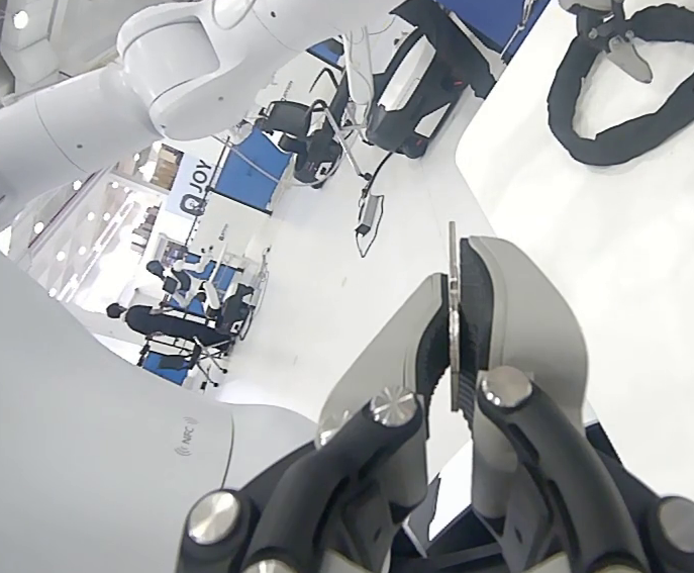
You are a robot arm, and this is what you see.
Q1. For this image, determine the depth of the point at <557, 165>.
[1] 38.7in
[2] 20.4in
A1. [2]

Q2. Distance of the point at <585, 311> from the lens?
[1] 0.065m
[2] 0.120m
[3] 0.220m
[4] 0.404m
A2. [4]

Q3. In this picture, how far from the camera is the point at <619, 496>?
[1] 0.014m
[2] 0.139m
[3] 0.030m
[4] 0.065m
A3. [4]

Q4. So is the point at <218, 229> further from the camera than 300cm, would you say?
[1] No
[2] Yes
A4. [2]

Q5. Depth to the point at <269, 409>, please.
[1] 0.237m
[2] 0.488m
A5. [2]

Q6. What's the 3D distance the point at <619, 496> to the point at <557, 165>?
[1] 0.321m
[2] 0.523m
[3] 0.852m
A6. [2]

